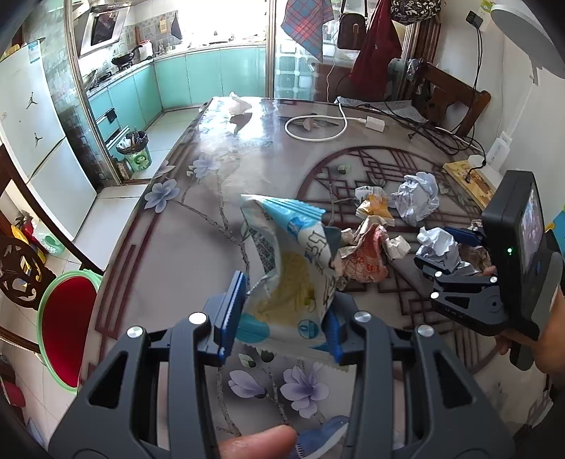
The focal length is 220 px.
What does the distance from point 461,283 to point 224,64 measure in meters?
2.588

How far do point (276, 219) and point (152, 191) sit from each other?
0.920ft

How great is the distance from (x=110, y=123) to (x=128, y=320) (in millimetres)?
2032

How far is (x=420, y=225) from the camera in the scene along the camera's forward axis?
0.886 feet

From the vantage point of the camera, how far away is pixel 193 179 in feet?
1.011

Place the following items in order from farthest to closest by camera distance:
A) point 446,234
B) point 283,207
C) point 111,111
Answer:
1. point 111,111
2. point 446,234
3. point 283,207

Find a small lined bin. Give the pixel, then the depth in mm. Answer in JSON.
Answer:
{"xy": [136, 151], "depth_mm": 1342}

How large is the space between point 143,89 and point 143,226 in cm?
242.4

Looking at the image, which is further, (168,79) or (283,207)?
(168,79)

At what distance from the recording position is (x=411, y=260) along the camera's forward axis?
0.234 metres

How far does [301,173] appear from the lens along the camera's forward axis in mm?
323

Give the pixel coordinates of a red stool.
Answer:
(67, 325)

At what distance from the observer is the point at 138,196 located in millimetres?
1311

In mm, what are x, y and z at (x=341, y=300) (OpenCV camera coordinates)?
(27, 36, 92)

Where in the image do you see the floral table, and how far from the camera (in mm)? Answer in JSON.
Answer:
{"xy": [197, 247], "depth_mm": 237}

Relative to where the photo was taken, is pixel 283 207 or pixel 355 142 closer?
pixel 283 207

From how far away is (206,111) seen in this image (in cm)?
46.7

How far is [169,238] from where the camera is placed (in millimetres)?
242

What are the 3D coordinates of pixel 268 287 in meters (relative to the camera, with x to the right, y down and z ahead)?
(-0.006, 0.033, 0.105)

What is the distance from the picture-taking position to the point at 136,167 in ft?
4.707
